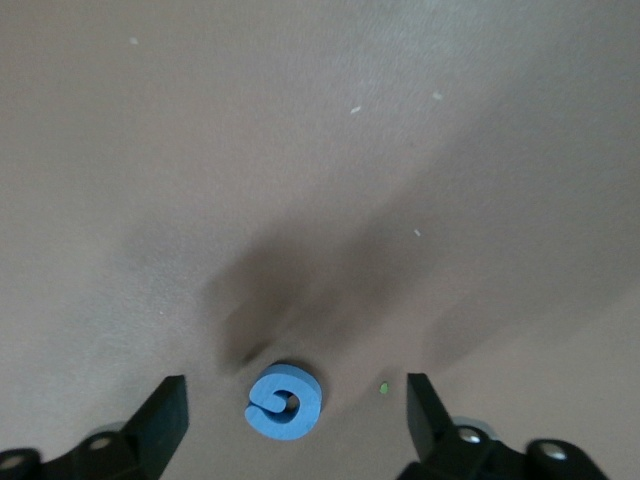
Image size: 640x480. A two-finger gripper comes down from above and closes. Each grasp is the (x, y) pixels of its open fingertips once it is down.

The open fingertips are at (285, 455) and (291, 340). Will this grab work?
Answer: Yes

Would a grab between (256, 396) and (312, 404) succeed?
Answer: No

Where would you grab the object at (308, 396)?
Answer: [[224, 388], [345, 412]]

